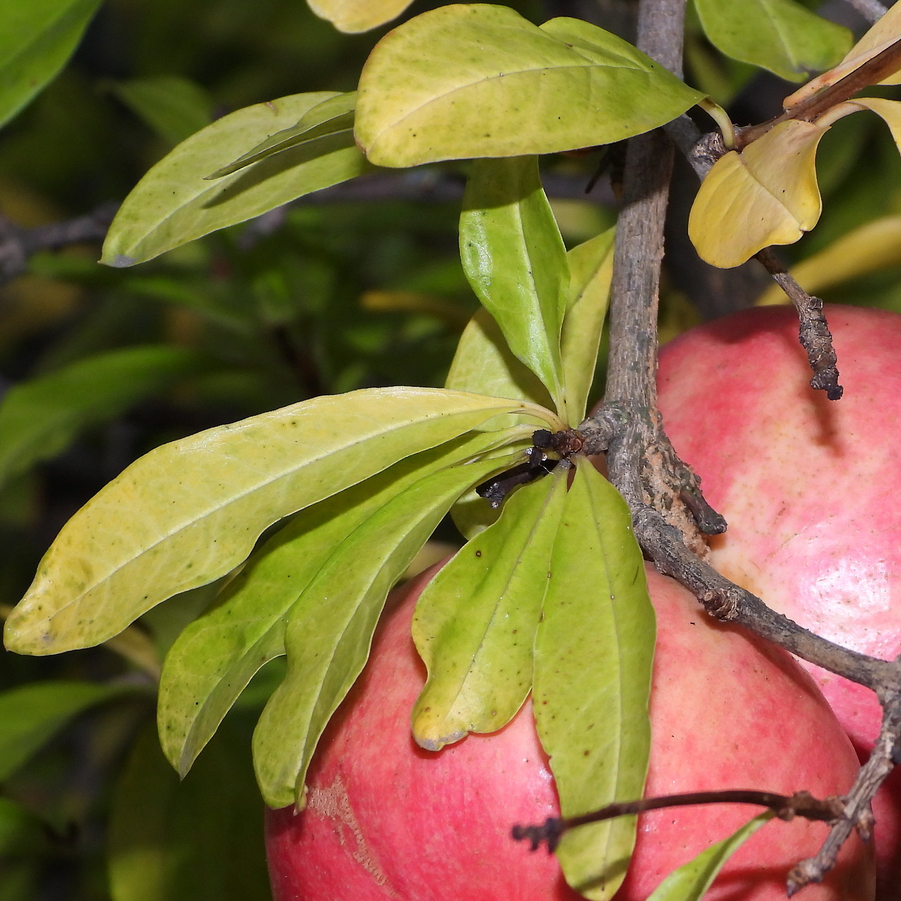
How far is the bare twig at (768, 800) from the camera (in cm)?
88.5
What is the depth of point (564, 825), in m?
0.88
